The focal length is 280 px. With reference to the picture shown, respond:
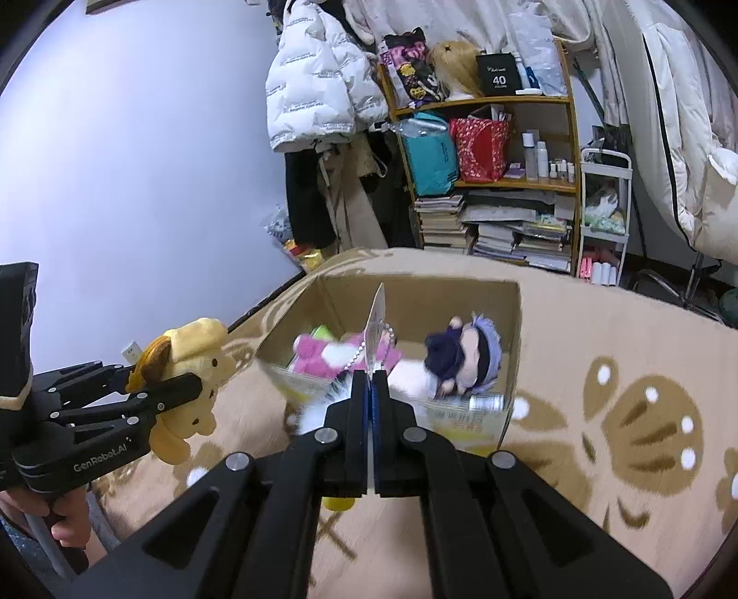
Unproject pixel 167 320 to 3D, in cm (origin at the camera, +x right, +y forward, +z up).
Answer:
(-88.0, 102.1, -6.7)

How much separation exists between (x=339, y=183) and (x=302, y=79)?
1.579 feet

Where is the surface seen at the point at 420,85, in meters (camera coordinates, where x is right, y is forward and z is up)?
(0.197, 0.816, 0.826)

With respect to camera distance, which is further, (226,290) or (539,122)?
(226,290)

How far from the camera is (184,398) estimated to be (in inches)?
5.86

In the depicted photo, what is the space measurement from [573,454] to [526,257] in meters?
0.981

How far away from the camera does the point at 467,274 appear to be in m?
0.493

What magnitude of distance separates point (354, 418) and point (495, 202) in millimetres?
1148

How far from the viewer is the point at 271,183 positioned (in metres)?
1.230

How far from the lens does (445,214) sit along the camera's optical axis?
1087 millimetres

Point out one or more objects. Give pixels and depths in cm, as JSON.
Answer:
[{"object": "pink plush", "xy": [317, 355], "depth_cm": 29.1}, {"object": "purple-haired doll", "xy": [465, 360], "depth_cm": 25.8}, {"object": "yellow plush", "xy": [193, 364], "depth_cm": 16.6}, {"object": "box", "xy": [416, 295], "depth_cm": 31.6}]

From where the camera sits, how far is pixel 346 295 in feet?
1.191

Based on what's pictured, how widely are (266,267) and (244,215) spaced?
0.941 ft

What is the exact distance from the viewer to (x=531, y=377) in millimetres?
287

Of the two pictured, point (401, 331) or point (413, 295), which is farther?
point (401, 331)

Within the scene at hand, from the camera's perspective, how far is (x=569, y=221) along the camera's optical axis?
0.858 metres

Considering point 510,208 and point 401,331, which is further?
point 510,208

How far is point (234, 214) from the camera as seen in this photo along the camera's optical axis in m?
1.147
